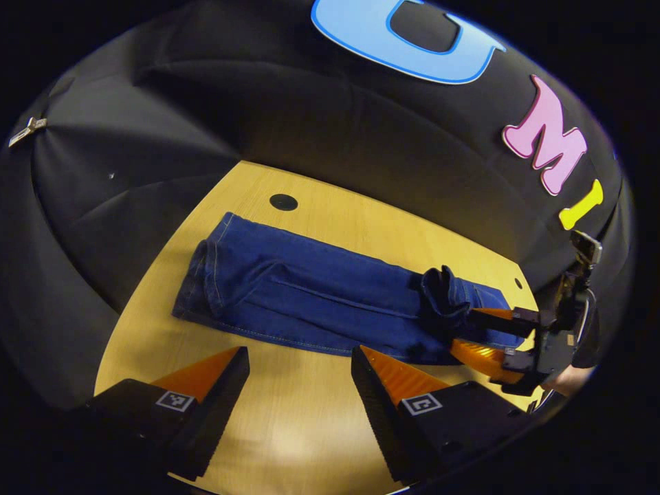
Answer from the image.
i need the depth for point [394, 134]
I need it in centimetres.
Approximately 33.9 cm
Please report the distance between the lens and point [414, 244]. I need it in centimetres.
Approximately 45.2 cm
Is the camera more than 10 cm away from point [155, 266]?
Yes
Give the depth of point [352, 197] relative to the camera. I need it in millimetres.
Approximately 477 mm
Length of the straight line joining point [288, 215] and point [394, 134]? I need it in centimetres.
Approximately 26.0 cm
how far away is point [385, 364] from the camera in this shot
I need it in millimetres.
Approximately 119 mm
